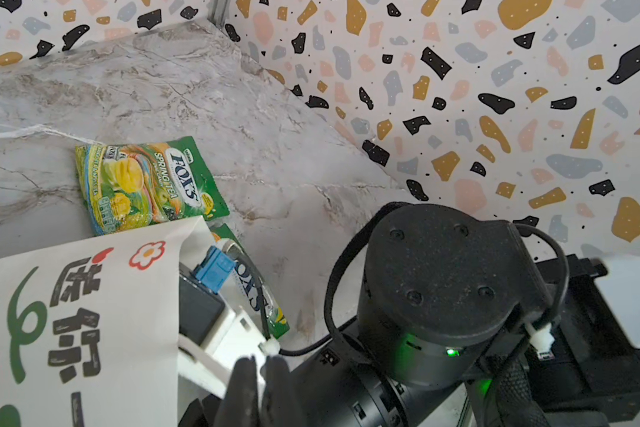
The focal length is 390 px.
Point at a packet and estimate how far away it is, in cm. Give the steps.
Pixel: (146, 185)
Opposite edges: (82, 191), (211, 174)
Apparent size = √((211 − 82)² + (191 − 174)²) = 130 px
Real size ≈ 16.4 cm
Depth = focal length × real size ÷ apparent size = 390 × 16.4 ÷ 130 = 49.2 cm
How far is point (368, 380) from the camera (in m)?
0.202
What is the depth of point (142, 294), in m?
0.170
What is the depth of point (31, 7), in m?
0.569
